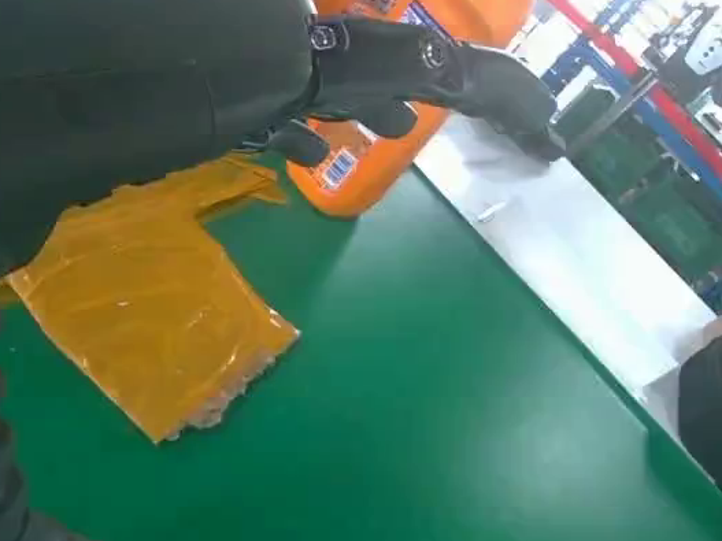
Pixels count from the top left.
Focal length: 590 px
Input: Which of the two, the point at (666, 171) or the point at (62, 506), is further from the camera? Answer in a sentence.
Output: The more distant is the point at (666, 171).
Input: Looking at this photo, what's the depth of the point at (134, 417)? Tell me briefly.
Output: Estimated at 29 cm.
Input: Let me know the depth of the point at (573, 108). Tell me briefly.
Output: Looks like 210 cm.
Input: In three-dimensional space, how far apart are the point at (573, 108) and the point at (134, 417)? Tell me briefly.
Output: Around 213 cm.
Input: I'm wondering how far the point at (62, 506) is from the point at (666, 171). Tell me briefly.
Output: Approximately 214 cm.
